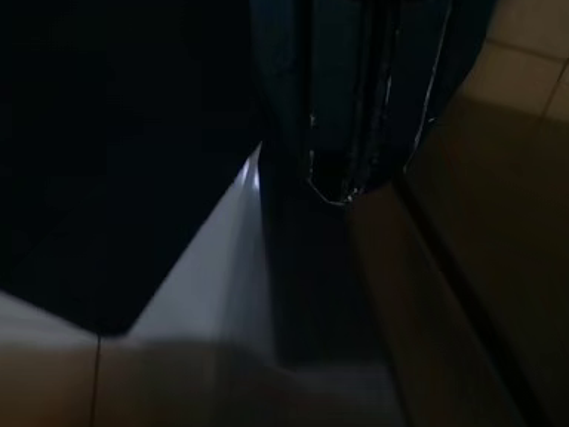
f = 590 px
1. which one closer to camera, pixel <317, 86> or pixel <105, 401>?
pixel <317, 86>
2. how far away is pixel <98, 404> from the camera in this shot
No need to be exact. Say it as you would aloud.
nine hundred thirty millimetres
3. How much deeper does pixel <550, 103> sit in the image than pixel <442, 65>? No need to be exact. Say it as you would aloud.
seven hundred seventy-eight millimetres
4. How far is pixel <317, 86> located from pixel <550, 103>? No need to be exact. Say it as you would aloud.
eight hundred seventy-three millimetres
5. What is the depth value of pixel <177, 267>? No need to be exact. Say it as you would aloud.
eight hundred forty-nine millimetres
6. Find the depth of pixel <498, 80>. No need to be exact. Say it as you would aloud.
eight hundred eighteen millimetres
7. I'm wondering how far pixel <498, 80> is from pixel <442, 65>. No need to be exact. Say it as you would aloud.
eight hundred eight millimetres
